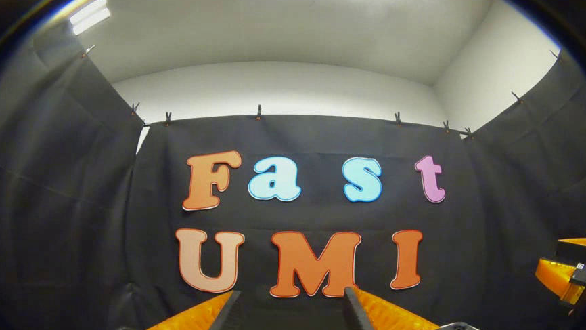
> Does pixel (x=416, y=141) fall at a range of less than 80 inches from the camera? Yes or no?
yes
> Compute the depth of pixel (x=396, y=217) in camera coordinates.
I'd say 29.4 inches.
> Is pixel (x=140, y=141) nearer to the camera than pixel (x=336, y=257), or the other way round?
Should be pixel (x=336, y=257).
